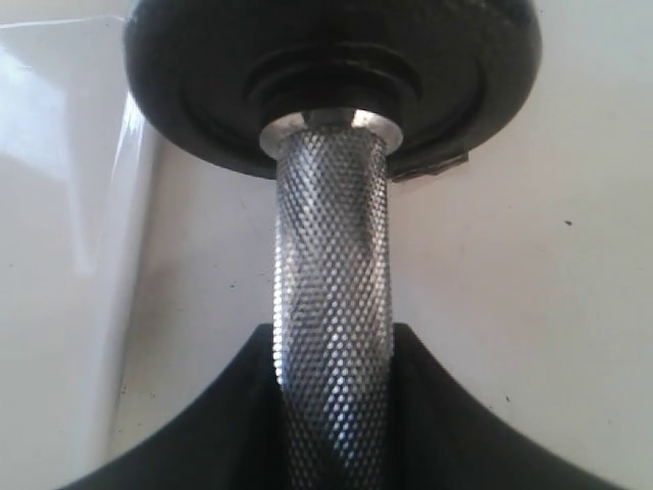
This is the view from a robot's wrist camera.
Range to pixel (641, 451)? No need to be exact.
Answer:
It's roughly 13 cm from the lens.
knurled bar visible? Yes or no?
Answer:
Yes
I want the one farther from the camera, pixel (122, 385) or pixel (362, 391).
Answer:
Pixel (122, 385), I'd say.
